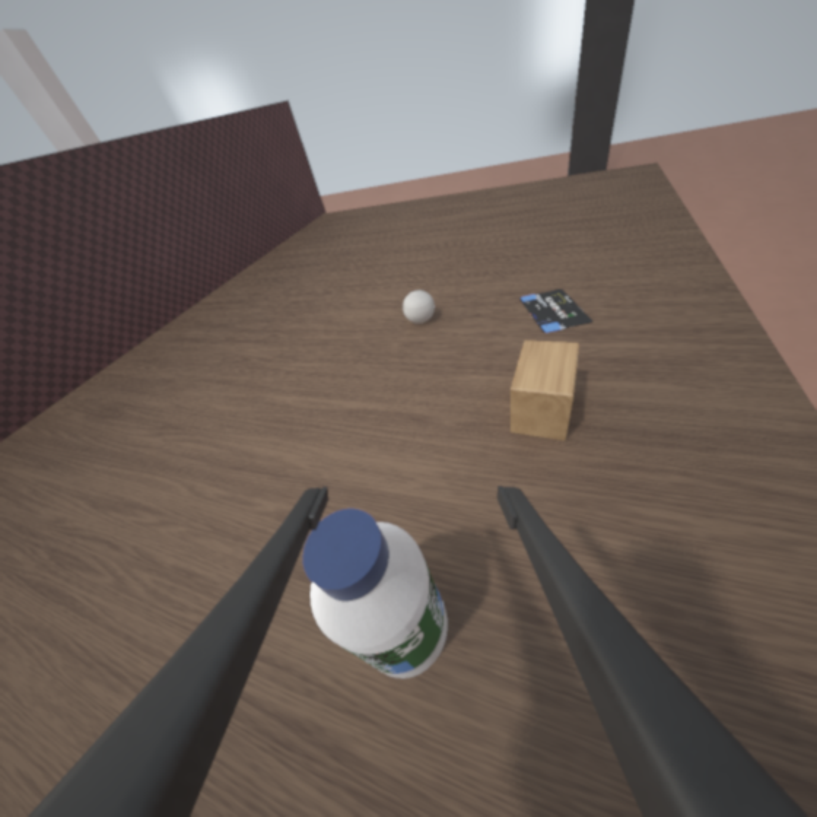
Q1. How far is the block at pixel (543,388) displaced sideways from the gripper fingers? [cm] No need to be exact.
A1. Roughly 9 cm right for the block at pixel (543,388).

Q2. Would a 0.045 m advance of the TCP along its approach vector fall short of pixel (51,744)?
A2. Nope.

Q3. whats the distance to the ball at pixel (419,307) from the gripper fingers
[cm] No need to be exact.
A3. It measures 34 cm.

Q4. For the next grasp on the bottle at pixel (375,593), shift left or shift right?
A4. left

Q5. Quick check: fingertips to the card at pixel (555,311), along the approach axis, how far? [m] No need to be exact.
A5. About 0.32 m along the axis.

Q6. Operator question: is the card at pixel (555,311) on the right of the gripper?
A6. Yep.

